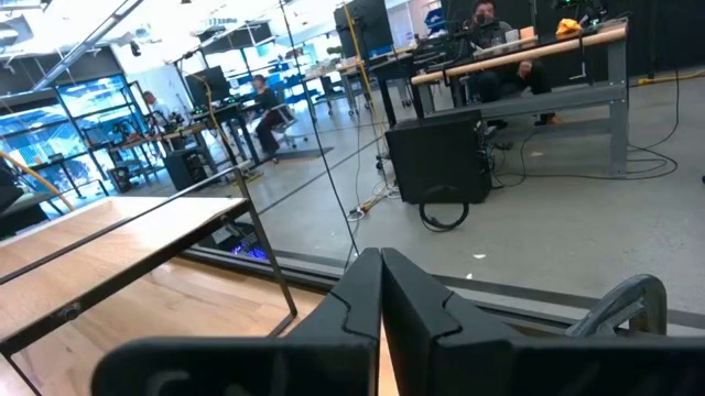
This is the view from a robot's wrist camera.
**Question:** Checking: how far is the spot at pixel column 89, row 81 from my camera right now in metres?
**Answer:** about 4.13 metres

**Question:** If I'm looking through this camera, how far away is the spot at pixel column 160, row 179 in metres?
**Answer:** about 4.30 metres

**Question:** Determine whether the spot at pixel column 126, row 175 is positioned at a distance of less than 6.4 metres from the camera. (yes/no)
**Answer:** yes

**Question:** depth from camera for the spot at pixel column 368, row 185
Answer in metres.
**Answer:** about 3.32 metres

